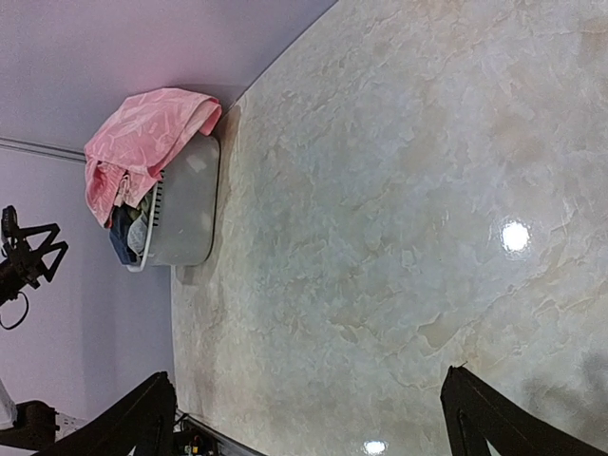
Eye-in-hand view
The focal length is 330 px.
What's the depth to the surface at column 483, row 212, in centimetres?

25 cm, roughly.

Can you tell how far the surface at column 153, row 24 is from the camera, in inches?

Maybe 18 in.

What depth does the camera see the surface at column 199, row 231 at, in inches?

It's roughly 25 in from the lens.

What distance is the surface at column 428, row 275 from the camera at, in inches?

About 11 in.

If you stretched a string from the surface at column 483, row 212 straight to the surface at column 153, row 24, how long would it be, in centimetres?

Approximately 60 cm.

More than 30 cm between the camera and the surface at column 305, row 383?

Yes

